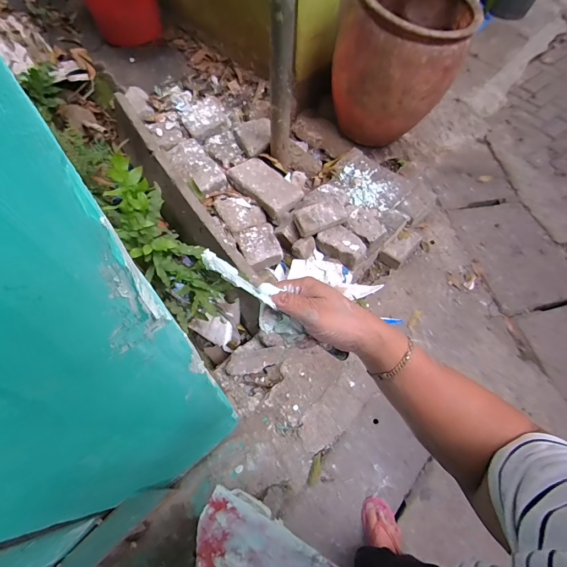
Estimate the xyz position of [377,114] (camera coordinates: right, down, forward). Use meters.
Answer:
(0.479, -0.857, 1.691)

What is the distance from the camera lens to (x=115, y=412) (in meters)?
0.393

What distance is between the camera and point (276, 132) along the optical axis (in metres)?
1.605

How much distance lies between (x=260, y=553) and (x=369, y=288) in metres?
1.154

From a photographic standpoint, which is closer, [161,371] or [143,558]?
[161,371]

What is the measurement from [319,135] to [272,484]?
5.956ft

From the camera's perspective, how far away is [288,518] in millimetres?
1045

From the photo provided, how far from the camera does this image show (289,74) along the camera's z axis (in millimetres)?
1367

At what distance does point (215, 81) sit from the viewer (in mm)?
2148

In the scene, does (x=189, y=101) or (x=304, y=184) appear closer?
(x=304, y=184)

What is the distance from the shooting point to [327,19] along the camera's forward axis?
172.0 centimetres

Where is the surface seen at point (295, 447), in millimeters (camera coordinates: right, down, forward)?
(41, 561, 1141)

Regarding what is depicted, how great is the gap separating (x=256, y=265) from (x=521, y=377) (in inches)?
46.66

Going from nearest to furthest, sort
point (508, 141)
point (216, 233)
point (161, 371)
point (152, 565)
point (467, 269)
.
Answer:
1. point (161, 371)
2. point (152, 565)
3. point (216, 233)
4. point (467, 269)
5. point (508, 141)

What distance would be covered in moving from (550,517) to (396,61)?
1.624 m

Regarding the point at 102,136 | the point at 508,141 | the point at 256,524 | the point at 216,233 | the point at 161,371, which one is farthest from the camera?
the point at 508,141

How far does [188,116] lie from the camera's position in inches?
72.04

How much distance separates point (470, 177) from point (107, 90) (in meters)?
2.382

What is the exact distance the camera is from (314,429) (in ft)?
3.815

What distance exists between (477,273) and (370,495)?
116.3 cm

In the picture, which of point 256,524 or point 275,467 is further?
point 275,467

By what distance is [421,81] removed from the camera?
59.25 inches

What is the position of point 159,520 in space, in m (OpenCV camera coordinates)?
(-0.396, 0.757, 1.064)
